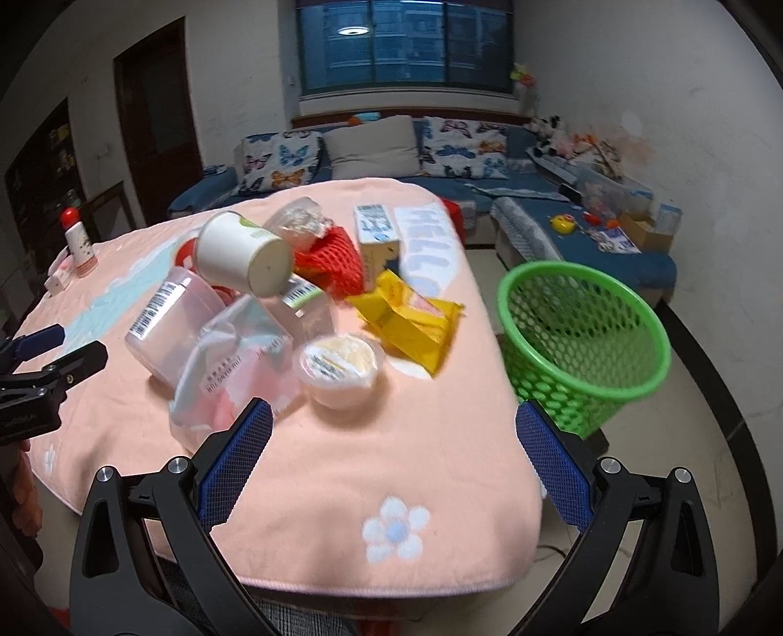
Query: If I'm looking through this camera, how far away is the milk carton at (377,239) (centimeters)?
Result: It's about 29.7 cm away.
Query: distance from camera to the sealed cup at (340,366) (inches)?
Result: Its depth is about 8.4 in.
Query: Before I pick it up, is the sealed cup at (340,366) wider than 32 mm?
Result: yes
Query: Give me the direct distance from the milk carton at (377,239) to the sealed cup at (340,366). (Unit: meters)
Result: About 0.142 m apart.
